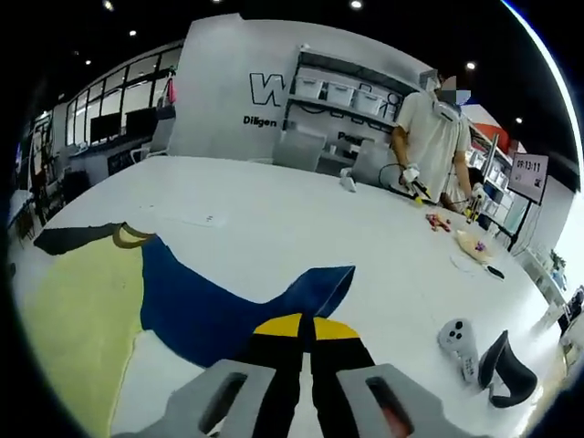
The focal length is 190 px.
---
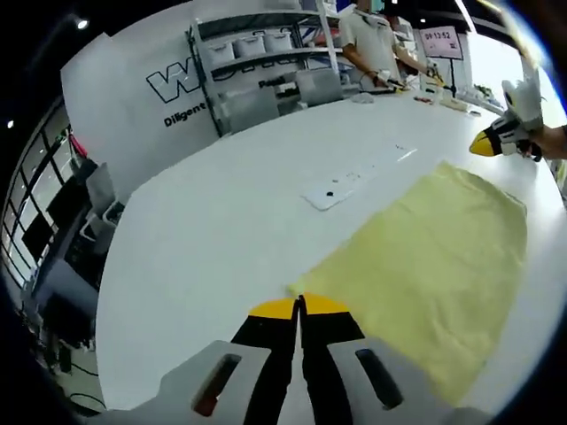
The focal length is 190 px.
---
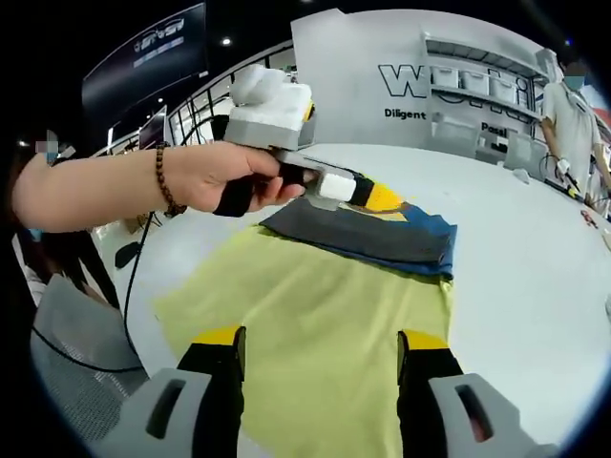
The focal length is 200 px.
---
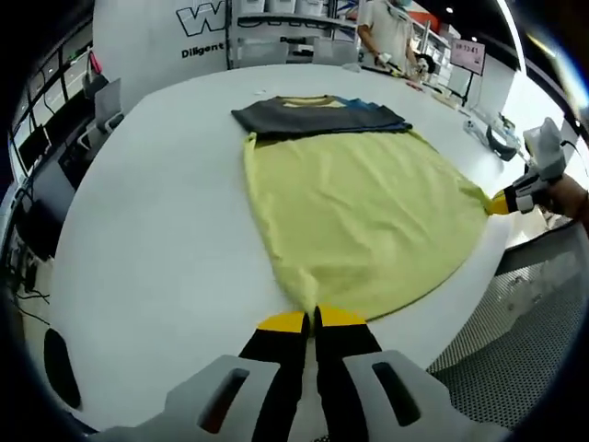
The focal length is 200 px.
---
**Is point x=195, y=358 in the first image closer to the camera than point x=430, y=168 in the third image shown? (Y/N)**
Y

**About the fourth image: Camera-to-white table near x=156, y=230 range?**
Approximately 0.5 feet

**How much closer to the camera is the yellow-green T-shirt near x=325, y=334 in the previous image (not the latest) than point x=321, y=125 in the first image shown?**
6.8 feet

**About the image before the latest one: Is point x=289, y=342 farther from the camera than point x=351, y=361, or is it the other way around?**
Point x=289, y=342

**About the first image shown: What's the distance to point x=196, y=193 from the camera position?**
Approximately 1.7 feet

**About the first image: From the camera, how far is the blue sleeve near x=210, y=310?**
Approximately 0.8 feet

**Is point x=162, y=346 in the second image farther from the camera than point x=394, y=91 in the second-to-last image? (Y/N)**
N

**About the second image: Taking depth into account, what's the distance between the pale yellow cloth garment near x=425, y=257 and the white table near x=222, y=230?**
Approximately 0.9 feet

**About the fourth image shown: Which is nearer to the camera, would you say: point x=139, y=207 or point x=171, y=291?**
Point x=171, y=291

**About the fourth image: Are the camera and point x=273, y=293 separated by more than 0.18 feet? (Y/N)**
Y

